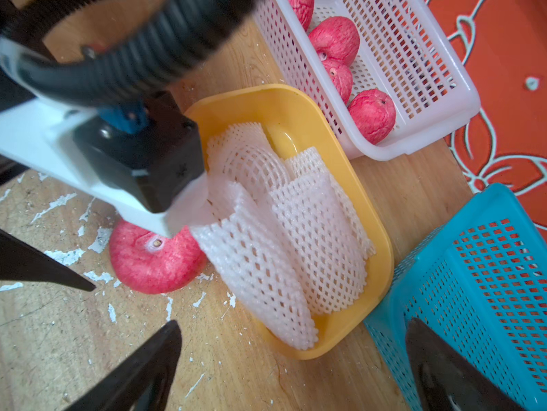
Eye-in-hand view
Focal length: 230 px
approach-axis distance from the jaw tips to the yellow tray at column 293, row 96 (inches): 9.1
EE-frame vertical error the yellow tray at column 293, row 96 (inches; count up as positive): 2.7
